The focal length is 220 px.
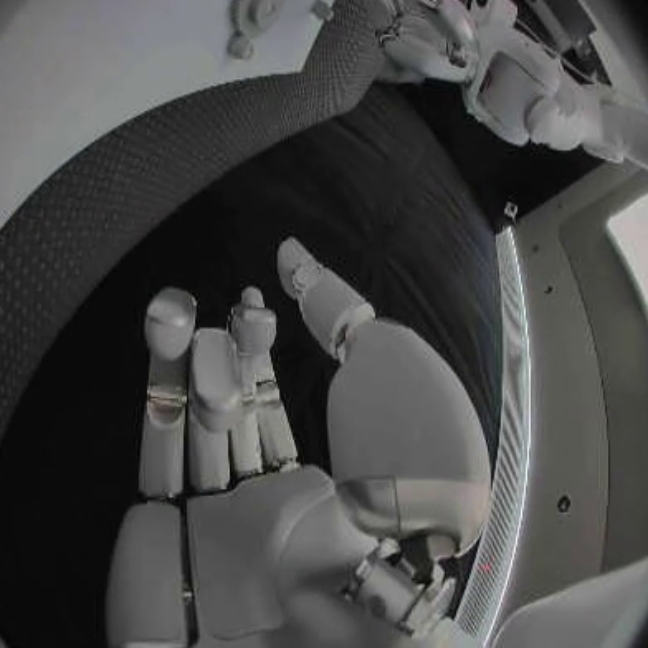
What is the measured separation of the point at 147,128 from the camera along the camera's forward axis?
134mm

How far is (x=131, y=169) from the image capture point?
146 millimetres

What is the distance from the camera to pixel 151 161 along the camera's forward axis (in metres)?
0.165

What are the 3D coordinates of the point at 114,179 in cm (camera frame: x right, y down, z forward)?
(-18.9, -11.4, 13.3)

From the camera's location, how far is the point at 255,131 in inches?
12.16

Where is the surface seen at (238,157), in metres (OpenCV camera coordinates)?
(-0.139, -0.230, 0.326)

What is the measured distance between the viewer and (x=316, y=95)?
380 millimetres

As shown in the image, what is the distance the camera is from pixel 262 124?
1.017 feet

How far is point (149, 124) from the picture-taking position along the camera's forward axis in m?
0.134

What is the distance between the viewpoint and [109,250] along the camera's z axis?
0.177m

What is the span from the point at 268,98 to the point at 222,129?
90 millimetres

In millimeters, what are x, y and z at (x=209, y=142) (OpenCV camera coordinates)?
(-144, -194, 233)

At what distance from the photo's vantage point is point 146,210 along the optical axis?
0.204 m
